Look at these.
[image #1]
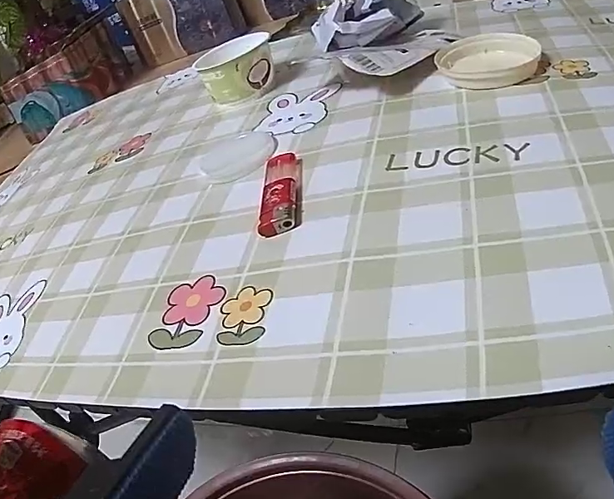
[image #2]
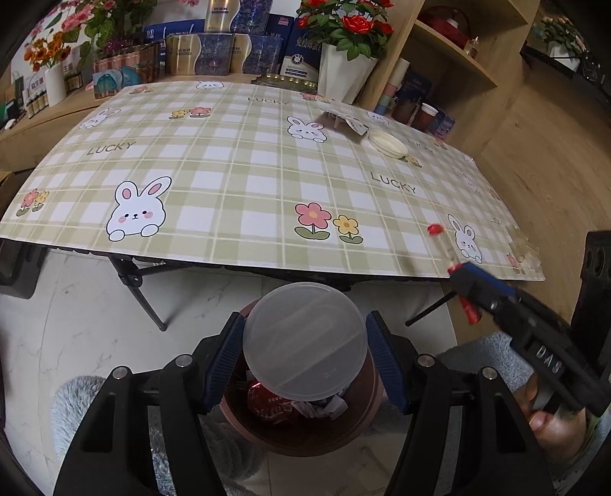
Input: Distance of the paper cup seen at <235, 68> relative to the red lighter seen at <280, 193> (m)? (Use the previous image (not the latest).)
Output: 0.212 m.
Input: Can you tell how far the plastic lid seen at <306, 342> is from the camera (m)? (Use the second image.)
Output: 0.114 m.
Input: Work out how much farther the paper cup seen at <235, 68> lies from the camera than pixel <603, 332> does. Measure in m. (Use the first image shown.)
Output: 0.296 m.
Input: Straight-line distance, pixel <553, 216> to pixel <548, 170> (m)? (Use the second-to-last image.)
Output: 0.042 m.
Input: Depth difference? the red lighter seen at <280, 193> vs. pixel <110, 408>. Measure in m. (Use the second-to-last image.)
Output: 0.073 m.
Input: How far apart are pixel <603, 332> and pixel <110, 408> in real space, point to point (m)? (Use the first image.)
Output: 0.249 m.
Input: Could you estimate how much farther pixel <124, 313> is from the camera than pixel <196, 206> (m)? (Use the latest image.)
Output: 0.320 m.
